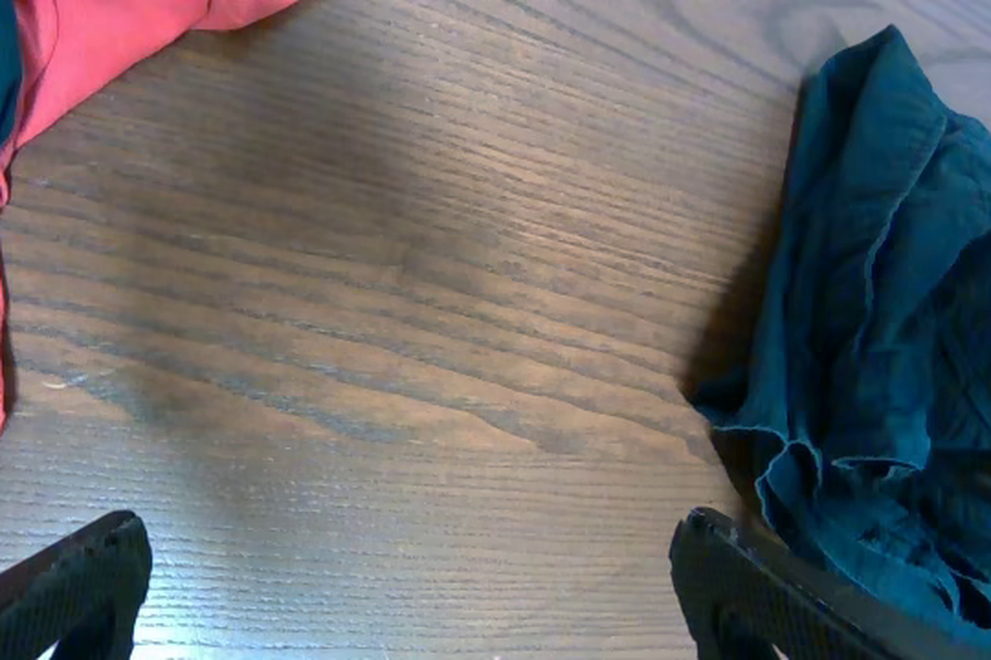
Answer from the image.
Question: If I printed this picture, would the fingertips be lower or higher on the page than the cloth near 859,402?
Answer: lower

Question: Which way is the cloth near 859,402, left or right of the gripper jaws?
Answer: right

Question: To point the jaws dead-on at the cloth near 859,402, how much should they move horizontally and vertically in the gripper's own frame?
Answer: right 207 millimeters, then down 78 millimeters

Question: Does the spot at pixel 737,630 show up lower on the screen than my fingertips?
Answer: yes

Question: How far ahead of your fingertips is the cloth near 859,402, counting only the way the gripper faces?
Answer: 161 millimeters

